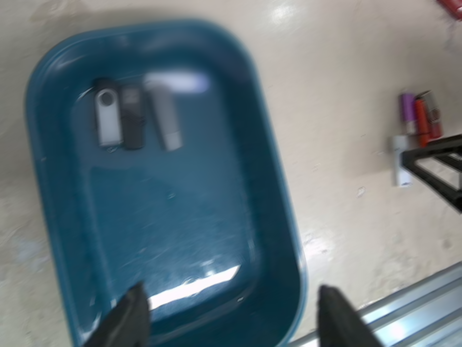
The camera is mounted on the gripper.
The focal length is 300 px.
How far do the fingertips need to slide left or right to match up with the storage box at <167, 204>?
Left by 0.063m
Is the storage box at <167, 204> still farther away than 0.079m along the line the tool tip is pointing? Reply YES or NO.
YES
